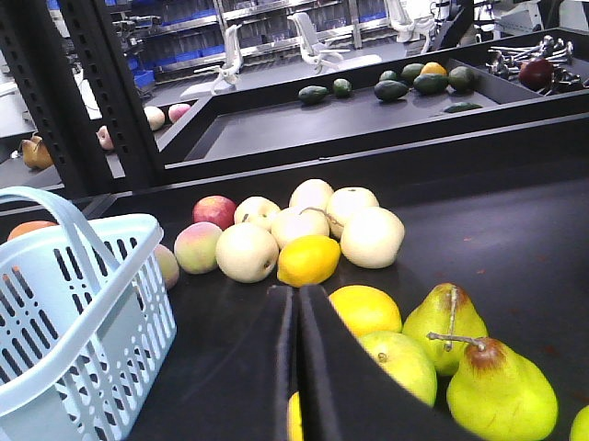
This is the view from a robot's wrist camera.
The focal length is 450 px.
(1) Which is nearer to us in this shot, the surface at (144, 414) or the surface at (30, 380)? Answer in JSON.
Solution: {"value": "surface at (30, 380)"}
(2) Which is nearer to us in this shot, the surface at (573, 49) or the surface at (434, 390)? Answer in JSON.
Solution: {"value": "surface at (434, 390)"}
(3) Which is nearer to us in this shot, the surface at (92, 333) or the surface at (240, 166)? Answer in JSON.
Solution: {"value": "surface at (92, 333)"}
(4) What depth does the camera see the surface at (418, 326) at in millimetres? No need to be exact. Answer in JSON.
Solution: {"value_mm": 412}
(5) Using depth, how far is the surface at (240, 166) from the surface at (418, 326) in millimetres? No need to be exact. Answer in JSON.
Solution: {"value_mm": 588}
